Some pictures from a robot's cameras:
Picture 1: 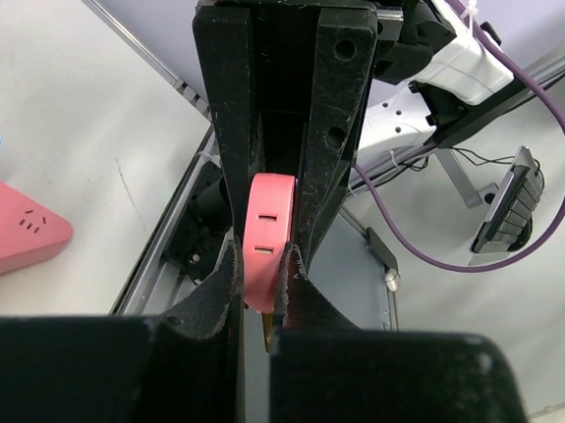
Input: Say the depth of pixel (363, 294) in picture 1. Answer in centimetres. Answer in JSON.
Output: {"result_cm": 80.3}
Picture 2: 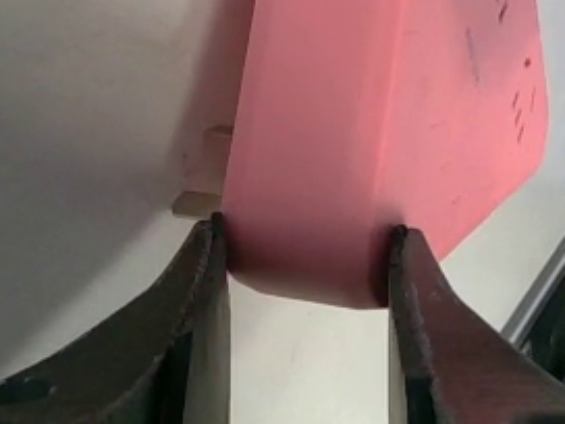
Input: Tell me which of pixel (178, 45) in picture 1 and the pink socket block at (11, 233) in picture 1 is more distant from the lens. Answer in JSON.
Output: {"result": "pixel (178, 45) in picture 1"}
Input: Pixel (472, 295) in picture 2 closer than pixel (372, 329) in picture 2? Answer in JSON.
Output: {"result": false}
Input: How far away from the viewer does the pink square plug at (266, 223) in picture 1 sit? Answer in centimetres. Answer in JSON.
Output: {"result_cm": 14.6}
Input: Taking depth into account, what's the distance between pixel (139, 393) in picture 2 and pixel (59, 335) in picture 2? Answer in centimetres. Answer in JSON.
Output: {"result_cm": 8.7}
